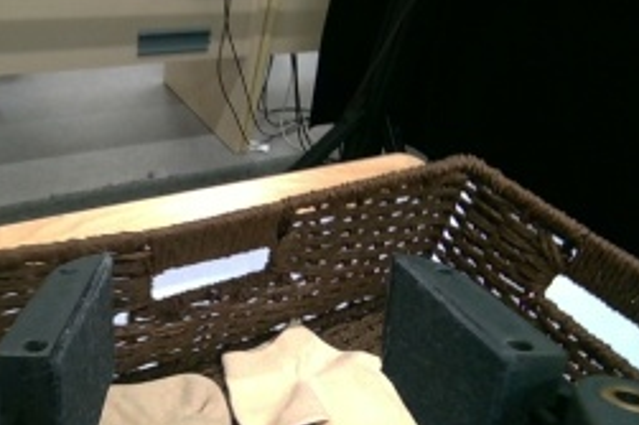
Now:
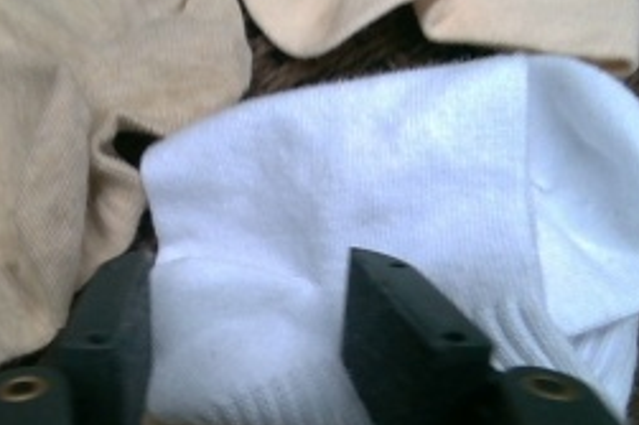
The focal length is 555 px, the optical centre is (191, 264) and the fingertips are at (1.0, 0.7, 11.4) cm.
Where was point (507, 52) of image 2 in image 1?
out of view
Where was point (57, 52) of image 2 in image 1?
out of view
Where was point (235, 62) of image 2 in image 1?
out of view
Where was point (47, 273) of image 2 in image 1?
out of view
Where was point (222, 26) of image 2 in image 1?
[220, 423]
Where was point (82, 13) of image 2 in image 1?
[153, 407]
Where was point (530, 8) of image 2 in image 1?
out of view
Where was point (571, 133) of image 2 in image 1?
out of view
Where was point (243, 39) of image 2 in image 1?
out of view
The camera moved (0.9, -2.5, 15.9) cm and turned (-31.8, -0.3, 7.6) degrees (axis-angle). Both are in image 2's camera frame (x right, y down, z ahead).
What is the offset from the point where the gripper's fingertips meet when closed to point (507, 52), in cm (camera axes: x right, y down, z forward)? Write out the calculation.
Same point in image 1: out of view, so can't triangulate
Estimated depth ≈ 14.9 cm
Right of the camera ≈ 8.6 cm
Down from the camera ≈ -5.8 cm
From the fingertips = (right, down, depth) - fingertips = (8.6, -5.8, 14.9) - (1.0, 0.7, 11.4) = (7.6, -6.5, 3.5) cm
Between the fingers? no
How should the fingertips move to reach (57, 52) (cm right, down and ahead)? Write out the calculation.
Same point in image 1: out of view, so can't triangulate
Estimated depth ≈ 14.3 cm
Right of the camera = (x - centre x) * depth / focal length = (57 - 191) * 14.3 / 555 = -3.5 cm
Down from the camera = (y - centre y) * depth / focal length = (52 - 264) * 14.3 / 555 = -5.5 cm
From the fingertips = (right, down, depth) - fingertips = (-3.5, -5.5, 14.3) - (1.0, 0.7, 11.4) = (-4.5, -6.2, 2.9) cm
Between the fingers? no
